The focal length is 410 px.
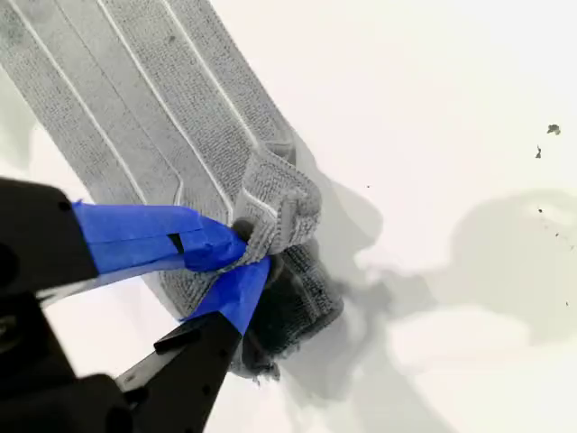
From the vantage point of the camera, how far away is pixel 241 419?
24.8cm

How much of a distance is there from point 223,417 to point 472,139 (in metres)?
0.215

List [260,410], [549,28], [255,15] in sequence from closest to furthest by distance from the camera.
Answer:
[549,28]
[255,15]
[260,410]

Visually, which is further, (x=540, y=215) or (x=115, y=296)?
(x=115, y=296)

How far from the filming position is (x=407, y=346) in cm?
18.3

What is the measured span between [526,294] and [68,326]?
0.297 m

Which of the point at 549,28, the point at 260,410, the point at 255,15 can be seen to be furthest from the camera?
the point at 260,410

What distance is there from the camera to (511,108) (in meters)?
0.137

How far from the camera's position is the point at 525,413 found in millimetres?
164

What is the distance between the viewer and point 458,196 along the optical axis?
154 millimetres

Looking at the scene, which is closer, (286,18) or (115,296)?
(286,18)

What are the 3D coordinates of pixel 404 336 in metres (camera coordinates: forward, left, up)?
(0.183, -0.050, -0.054)

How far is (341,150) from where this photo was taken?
17.0 centimetres

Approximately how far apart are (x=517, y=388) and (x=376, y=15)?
156mm

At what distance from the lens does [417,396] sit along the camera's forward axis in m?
0.188

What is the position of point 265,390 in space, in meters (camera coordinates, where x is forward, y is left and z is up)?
(0.233, 0.015, -0.099)

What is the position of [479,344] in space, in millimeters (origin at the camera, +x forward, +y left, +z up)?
(167, -77, -52)

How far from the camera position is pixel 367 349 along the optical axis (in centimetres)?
19.4

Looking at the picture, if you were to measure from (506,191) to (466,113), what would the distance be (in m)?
0.031

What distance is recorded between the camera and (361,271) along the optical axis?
18.3cm

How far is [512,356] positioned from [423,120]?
0.328 ft

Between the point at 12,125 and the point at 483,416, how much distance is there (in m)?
0.325

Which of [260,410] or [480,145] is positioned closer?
[480,145]
